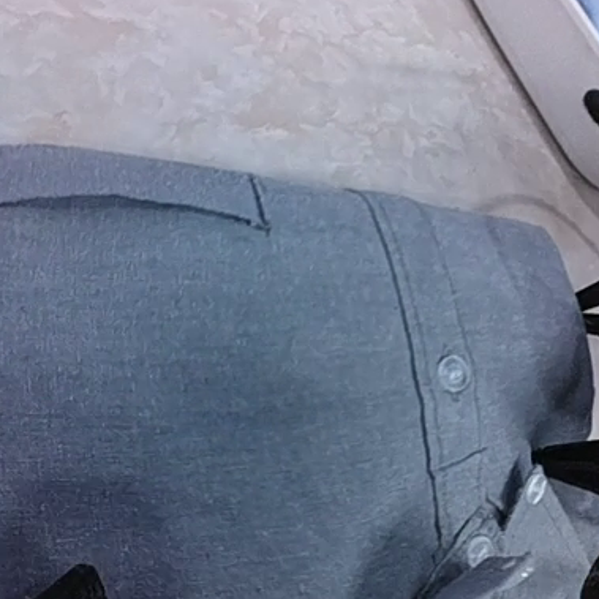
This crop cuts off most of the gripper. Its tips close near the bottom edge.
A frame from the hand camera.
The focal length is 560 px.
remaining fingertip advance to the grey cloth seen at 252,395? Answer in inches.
2.0 in.

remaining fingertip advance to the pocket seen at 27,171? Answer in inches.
2.5 in.

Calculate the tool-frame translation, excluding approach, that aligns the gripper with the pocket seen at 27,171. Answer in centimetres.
Left by 7.9 cm, up by 6.7 cm.

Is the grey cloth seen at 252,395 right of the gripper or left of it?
Left.

